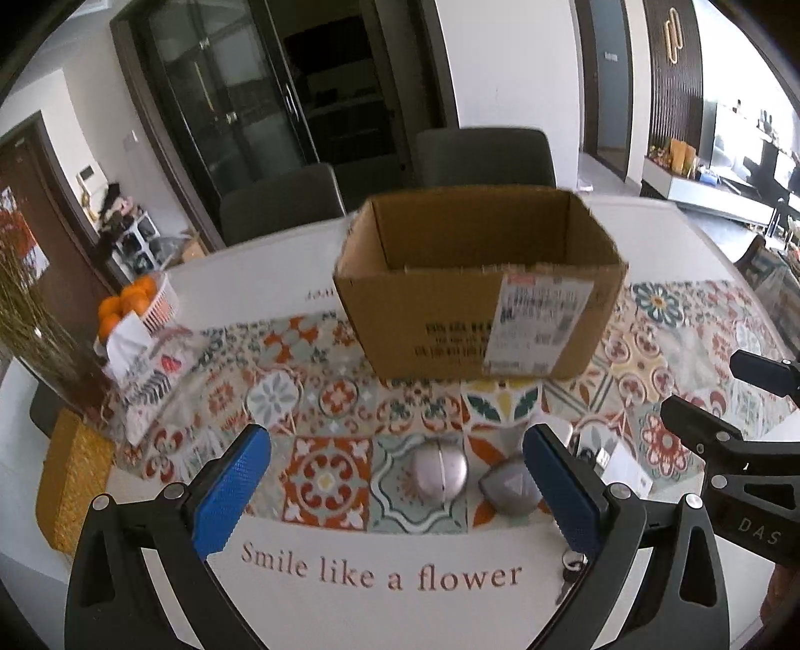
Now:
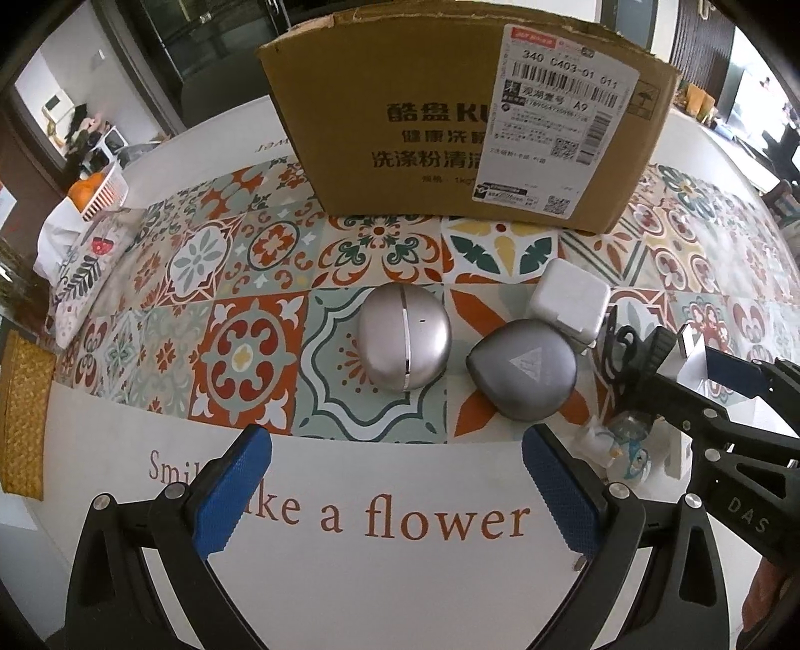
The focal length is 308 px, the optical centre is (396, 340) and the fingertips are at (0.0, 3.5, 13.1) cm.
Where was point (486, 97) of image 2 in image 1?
[490, 317]
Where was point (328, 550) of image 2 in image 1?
[392, 600]
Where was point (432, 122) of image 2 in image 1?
[455, 333]
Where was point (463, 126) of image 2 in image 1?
[475, 334]
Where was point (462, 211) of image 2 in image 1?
[475, 376]
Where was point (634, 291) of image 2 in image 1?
[598, 417]
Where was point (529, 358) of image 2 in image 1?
[515, 480]
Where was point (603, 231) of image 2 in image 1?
[577, 374]
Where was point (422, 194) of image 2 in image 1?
[447, 368]
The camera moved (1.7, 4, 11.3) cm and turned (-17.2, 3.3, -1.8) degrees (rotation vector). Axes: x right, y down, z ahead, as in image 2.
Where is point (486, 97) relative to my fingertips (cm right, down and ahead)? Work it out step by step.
Match in image 1: (490, 317)
Lens distortion: too large to triangulate
Depth ≈ 11.8 cm
Right of the camera ≈ 4.6 cm
Down from the camera ≈ -12.6 cm
From the fingertips = (right, down, depth) - fingertips = (4.6, -12.6, 11.8) - (0.0, 3.5, 13.1) = (4.6, -16.1, -1.3) cm
If I closed now, would that point be between the fingertips? no
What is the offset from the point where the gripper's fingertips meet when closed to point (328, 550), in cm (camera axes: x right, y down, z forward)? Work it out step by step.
Match in image 1: (392, 600)
Lens distortion: too large to triangulate
Depth ≈ 14.7 cm
Right of the camera ≈ -4.0 cm
Down from the camera ≈ 12.4 cm
From the fingertips = (right, down, depth) - fingertips = (-4.0, 12.4, 14.7) - (0.0, 3.5, 13.1) = (-4.0, 8.9, 1.6) cm
If I closed now, would that point be between the fingertips? no
